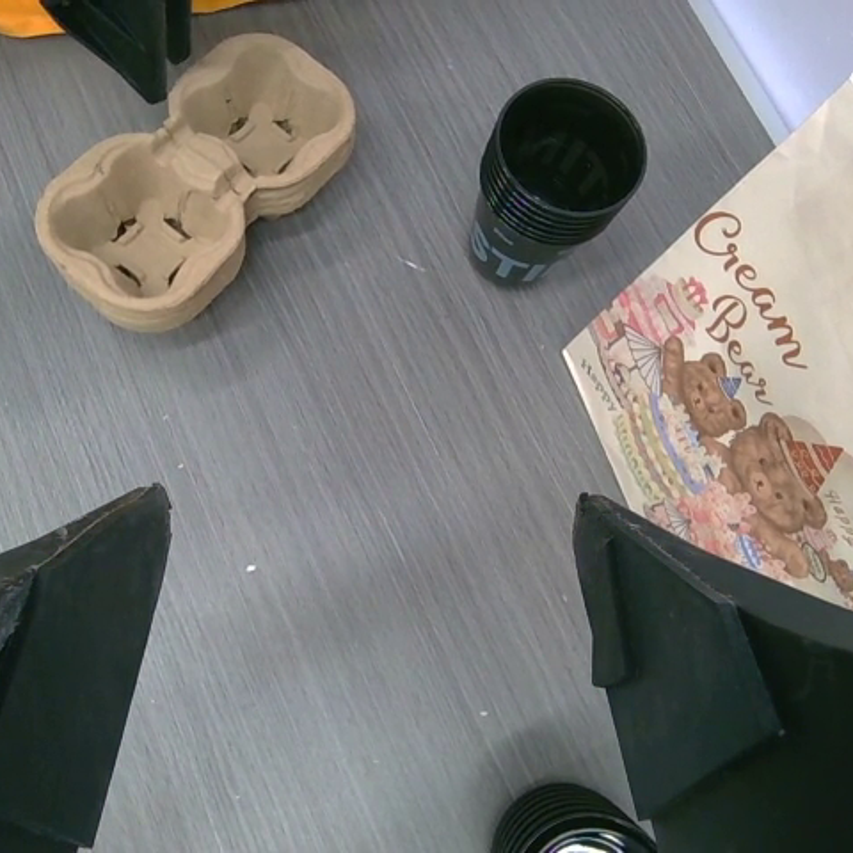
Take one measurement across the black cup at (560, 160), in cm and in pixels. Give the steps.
True span: about 13.3 cm
Edge pixels: (476, 265), (612, 96)
Apparent span = sqrt((612 - 476)^2 + (265 - 96)^2) = 217 px
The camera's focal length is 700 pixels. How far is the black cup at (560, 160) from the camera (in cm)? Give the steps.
Depth = focal length * true span / apparent span = 700 * 13.3 / 217 = 42.9 cm
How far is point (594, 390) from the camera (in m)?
0.475
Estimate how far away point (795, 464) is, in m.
0.321
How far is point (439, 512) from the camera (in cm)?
46.4
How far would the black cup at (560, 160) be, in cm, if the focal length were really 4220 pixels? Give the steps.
Depth = focal length * true span / apparent span = 4220 * 13.3 / 217 = 258.6 cm
